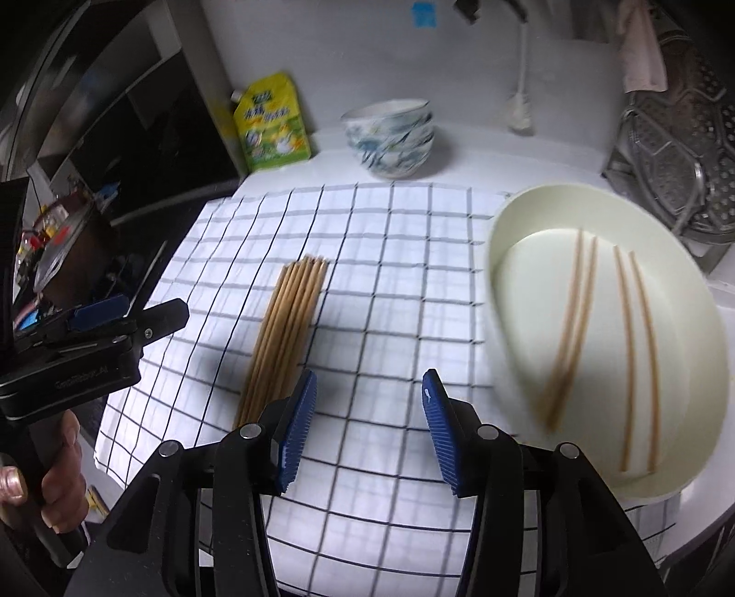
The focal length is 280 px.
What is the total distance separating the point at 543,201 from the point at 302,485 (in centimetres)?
33.5

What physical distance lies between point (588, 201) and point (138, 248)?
29.13 inches

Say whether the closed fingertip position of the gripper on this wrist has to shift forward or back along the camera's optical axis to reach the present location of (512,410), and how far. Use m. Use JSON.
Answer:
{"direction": "forward", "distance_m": 0.028}

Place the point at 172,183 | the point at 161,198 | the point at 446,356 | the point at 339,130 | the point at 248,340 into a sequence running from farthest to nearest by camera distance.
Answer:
1. the point at 161,198
2. the point at 172,183
3. the point at 339,130
4. the point at 248,340
5. the point at 446,356

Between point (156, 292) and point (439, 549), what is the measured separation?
44.9 centimetres

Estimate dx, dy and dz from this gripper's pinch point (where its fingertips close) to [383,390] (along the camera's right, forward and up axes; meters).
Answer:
(0.011, 0.096, -0.027)

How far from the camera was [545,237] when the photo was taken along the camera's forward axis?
9.81 inches

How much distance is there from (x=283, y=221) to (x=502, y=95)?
391 millimetres

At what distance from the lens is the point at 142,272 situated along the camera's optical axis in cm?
37.7

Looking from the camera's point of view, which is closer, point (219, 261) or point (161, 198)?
point (219, 261)

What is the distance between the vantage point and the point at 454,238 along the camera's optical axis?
0.296m

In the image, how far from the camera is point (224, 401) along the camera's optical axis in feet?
0.780

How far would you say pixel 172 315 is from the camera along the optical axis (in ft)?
0.444

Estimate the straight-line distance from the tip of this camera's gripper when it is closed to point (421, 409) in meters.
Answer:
0.101

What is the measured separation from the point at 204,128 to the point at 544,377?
1.900 ft

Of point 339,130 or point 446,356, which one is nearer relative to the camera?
point 446,356

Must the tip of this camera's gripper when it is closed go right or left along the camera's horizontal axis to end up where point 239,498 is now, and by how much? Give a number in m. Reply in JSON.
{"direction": "left", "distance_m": 0.031}

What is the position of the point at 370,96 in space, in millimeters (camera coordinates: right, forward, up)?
(2, 359, 351)

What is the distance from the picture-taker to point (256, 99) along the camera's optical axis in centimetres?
36.2

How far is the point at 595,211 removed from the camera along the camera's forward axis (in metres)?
0.222

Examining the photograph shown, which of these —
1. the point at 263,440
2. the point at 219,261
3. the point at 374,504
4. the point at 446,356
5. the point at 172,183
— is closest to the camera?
the point at 263,440

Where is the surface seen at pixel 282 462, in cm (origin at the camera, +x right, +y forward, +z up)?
(-2.5, 7.0, -4.2)

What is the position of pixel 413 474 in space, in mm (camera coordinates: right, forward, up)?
(34, 186, -122)

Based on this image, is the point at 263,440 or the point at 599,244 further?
the point at 599,244

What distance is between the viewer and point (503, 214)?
20.1 cm

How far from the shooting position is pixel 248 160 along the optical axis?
1.474 ft

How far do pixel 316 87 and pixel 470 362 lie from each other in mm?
467
